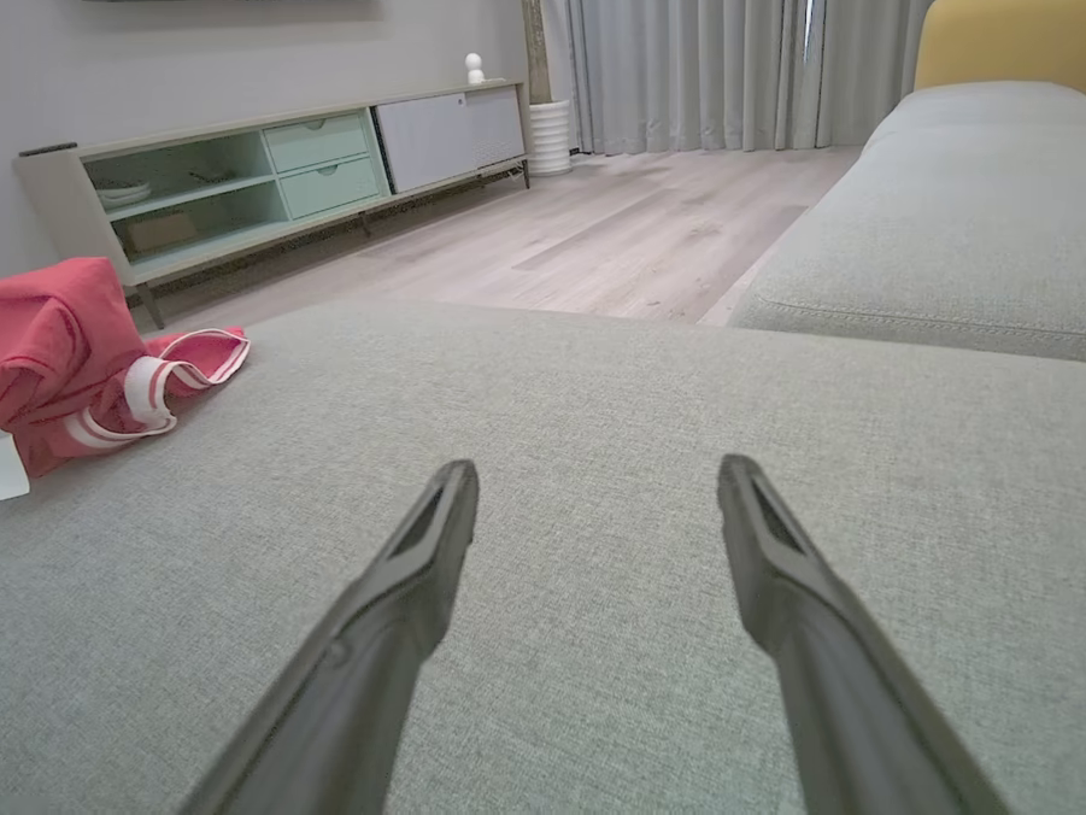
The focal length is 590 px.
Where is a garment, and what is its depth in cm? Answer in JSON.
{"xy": [45, 364], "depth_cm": 30.0}
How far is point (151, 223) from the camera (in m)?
1.872
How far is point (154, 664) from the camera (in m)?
0.222
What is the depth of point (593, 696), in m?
0.185
